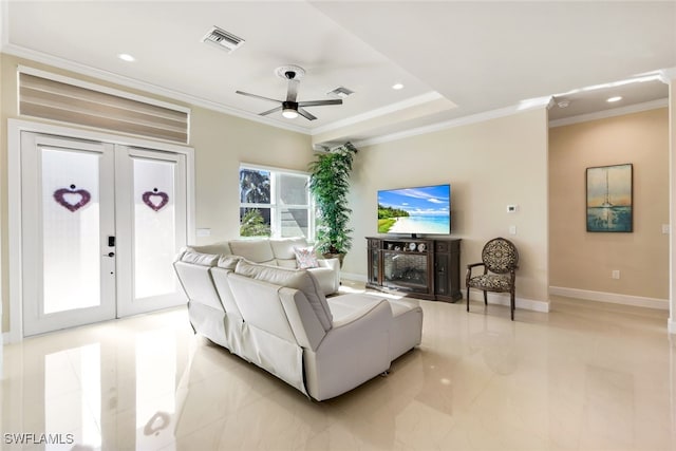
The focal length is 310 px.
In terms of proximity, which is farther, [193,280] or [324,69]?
[324,69]

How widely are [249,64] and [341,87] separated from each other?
1.22m

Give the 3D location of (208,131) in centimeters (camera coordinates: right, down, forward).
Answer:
(-201, -146, 477)

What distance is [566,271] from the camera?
4.98 meters

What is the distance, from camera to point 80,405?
215cm

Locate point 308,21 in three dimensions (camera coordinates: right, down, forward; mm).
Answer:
(-260, -1825, 2742)

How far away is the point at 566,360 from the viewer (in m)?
2.73

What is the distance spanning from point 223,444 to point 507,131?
16.0 feet

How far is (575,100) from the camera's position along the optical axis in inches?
163

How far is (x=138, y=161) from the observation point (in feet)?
13.6

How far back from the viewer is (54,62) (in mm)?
3457

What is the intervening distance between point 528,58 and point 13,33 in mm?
5038

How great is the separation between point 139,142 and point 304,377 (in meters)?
3.81

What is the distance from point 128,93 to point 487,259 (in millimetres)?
5382

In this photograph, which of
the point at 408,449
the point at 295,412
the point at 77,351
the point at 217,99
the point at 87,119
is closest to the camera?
the point at 408,449

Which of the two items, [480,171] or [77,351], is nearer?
[77,351]

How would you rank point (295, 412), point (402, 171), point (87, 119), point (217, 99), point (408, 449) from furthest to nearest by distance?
point (402, 171), point (217, 99), point (87, 119), point (295, 412), point (408, 449)

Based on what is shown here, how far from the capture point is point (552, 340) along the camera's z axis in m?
3.19

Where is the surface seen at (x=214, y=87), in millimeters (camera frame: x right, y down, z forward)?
(-1685, -1895, 4195)

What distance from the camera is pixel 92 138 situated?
12.2 ft

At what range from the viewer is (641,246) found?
435 cm

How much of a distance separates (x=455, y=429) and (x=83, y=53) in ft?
16.1

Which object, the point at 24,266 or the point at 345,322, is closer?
the point at 345,322
